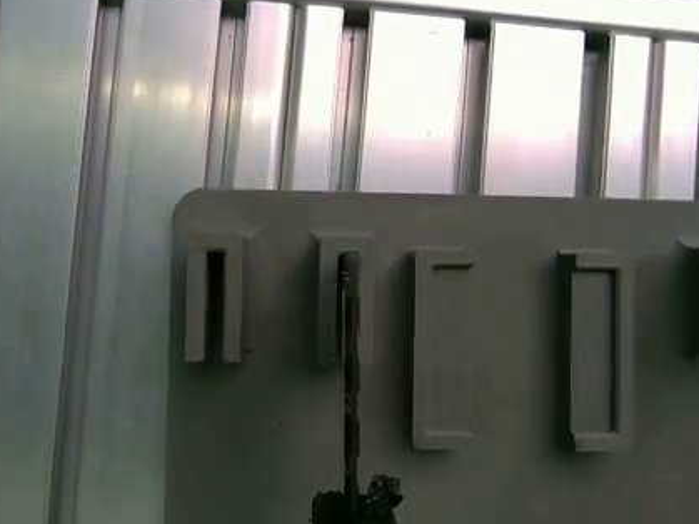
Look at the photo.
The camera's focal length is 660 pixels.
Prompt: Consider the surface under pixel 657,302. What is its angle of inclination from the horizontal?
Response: Roughly 1°.

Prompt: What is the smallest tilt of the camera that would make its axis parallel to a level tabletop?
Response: Roughly 85°.

